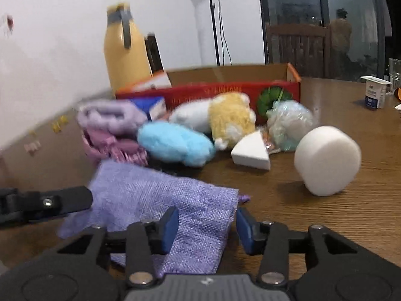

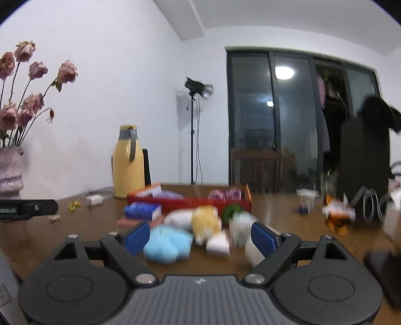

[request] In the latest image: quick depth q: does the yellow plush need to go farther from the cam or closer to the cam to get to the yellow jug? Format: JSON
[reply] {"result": "farther"}
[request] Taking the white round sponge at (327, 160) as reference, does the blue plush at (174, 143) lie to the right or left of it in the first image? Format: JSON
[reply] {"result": "left"}
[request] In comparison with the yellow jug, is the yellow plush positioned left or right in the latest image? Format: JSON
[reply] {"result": "right"}
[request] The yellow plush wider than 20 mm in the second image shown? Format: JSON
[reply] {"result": true}
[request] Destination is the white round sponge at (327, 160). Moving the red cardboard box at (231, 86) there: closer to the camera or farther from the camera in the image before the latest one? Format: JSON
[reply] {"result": "closer"}
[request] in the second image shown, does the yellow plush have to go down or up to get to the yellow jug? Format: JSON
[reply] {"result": "up"}
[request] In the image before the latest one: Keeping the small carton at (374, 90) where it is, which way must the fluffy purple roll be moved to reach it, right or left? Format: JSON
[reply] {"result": "right"}
